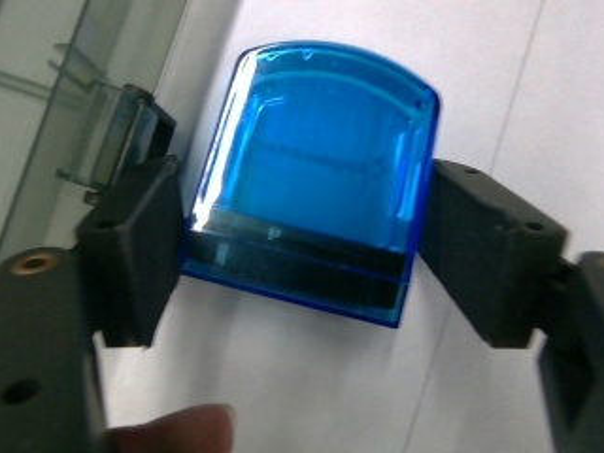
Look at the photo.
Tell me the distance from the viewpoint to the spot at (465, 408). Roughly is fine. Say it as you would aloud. Eleven centimetres.
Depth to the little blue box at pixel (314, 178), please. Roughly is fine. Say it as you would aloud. Nine centimetres.
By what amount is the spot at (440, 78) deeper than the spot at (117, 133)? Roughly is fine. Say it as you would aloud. Three centimetres.
